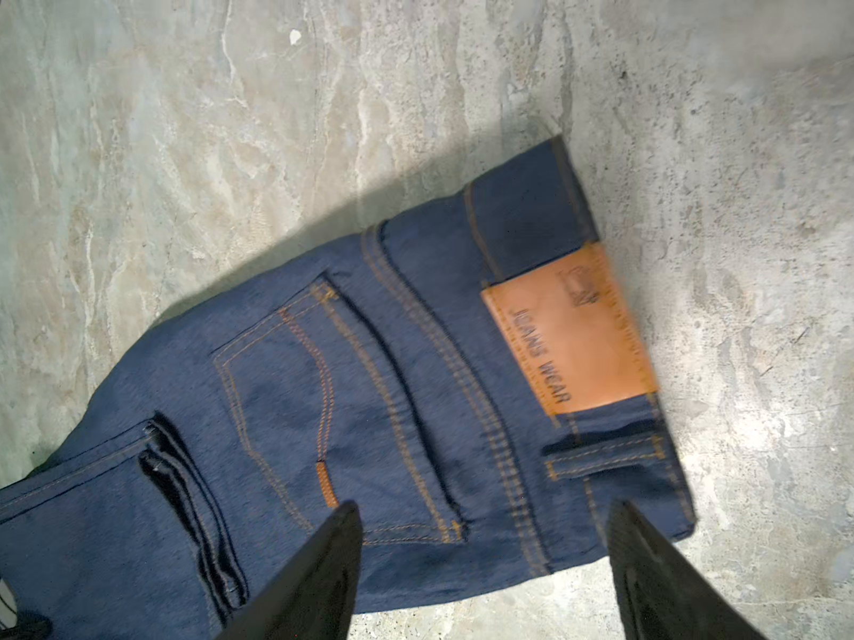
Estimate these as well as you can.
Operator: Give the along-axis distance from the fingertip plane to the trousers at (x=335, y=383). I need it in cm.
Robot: 11.0cm
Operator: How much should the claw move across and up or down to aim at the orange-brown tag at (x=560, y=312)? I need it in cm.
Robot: 3.7cm to the right and 1.6cm up
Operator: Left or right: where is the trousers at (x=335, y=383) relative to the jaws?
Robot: left
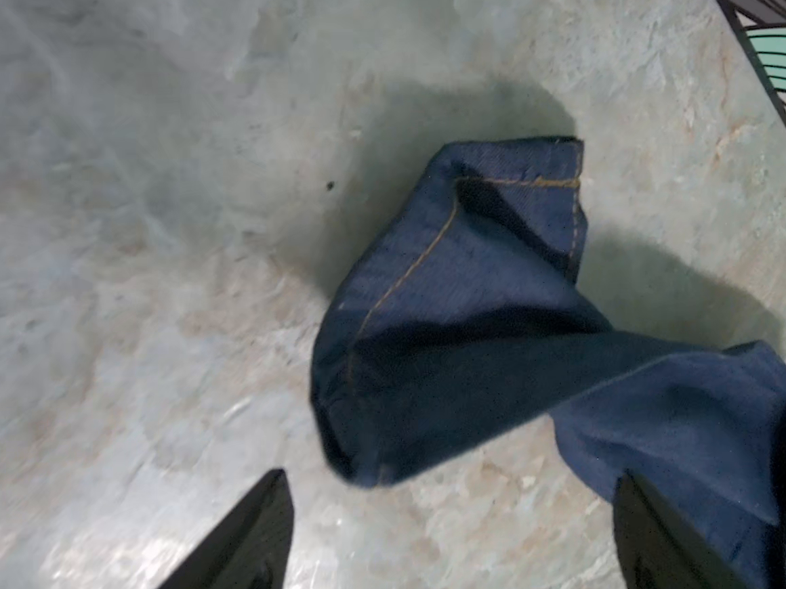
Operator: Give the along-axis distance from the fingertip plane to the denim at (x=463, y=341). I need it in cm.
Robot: 6.0cm
